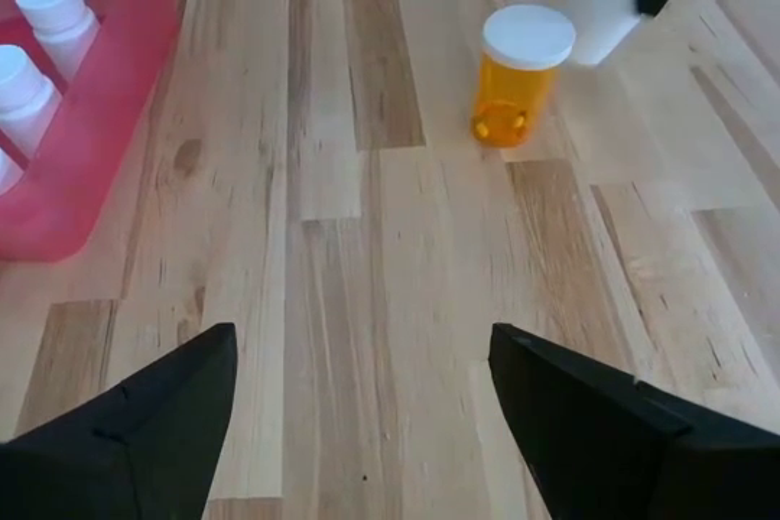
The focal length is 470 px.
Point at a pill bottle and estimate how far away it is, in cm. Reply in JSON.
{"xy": [527, 33], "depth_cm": 24.0}
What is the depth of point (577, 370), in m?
0.08
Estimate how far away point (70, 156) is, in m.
0.25
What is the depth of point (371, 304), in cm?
24.4
